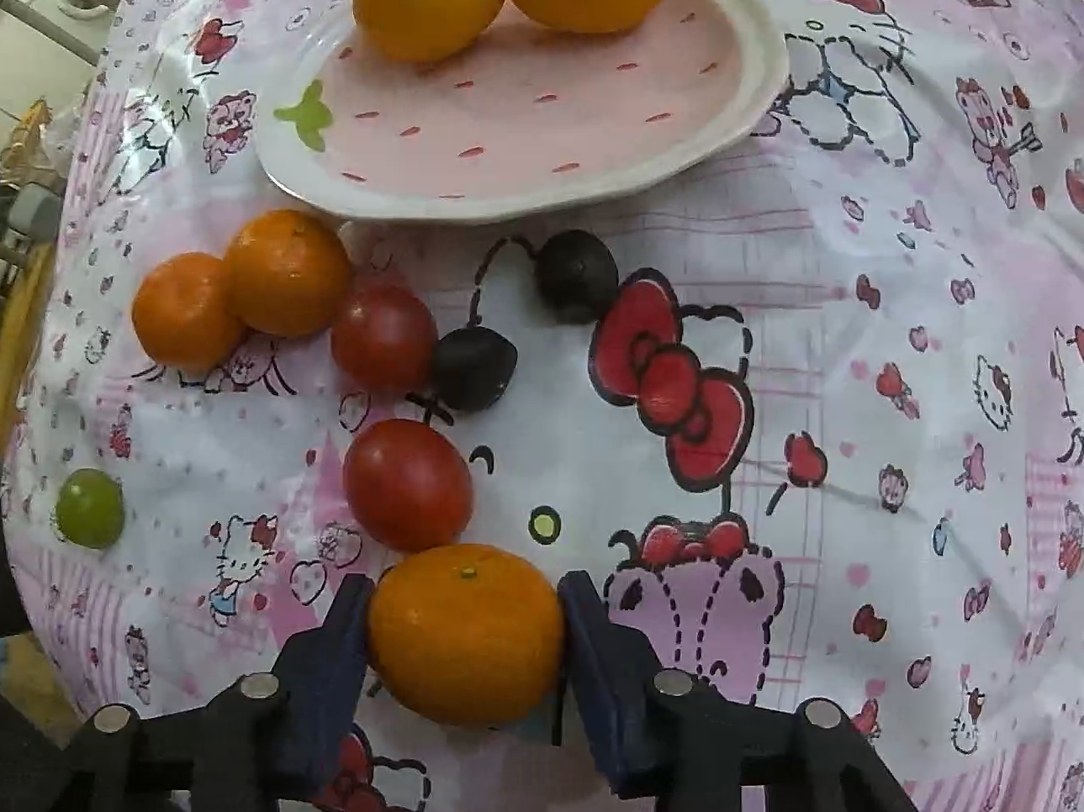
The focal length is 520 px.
Operator: With view-space z negative in front of the camera, would the bigger mandarin at pixel <288, 263> or the orange at pixel <466, 624> have a z of smaller magnitude? Answer the bigger mandarin at pixel <288, 263> or the orange at pixel <466, 624>.
Robot: the orange
Operator: To put the bigger mandarin at pixel <288, 263> at the image centre by sliding the object itself, should it move right or left?
Robot: right
Operator: In a nearest-first ordering of the bigger mandarin at pixel <288, 263> and the orange at pixel <466, 624> by distance from the camera, would placing the orange at pixel <466, 624> second be wrong or correct?
Robot: wrong
Operator: Pushing the orange at pixel <466, 624> over toward the bigger mandarin at pixel <288, 263>: left or right, camera view?
Robot: left
